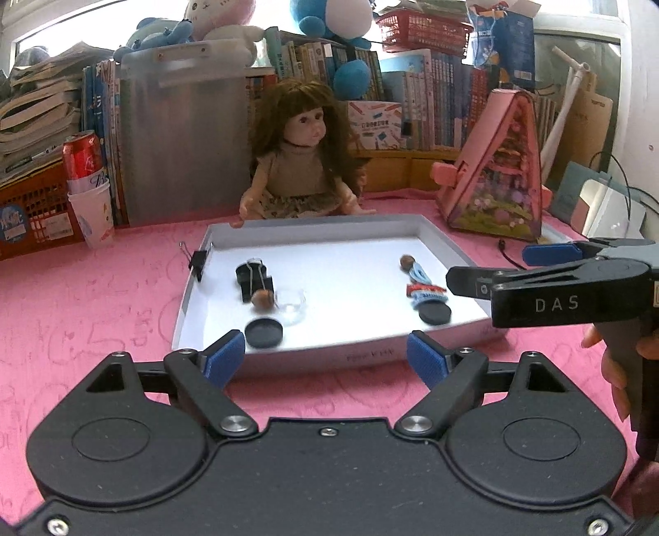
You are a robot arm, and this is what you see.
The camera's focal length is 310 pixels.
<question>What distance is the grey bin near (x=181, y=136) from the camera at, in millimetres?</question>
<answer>448 millimetres</answer>
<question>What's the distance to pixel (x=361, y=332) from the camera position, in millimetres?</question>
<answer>274 millimetres</answer>
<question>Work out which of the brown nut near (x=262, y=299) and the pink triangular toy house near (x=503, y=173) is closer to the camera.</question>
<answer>The brown nut</answer>
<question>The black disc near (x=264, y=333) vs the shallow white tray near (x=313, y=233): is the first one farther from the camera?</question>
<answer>Nope</answer>
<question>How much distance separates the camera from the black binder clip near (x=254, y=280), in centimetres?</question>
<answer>30.5 centimetres</answer>
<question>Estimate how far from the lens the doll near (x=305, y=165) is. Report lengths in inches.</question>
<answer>18.0 inches</answer>
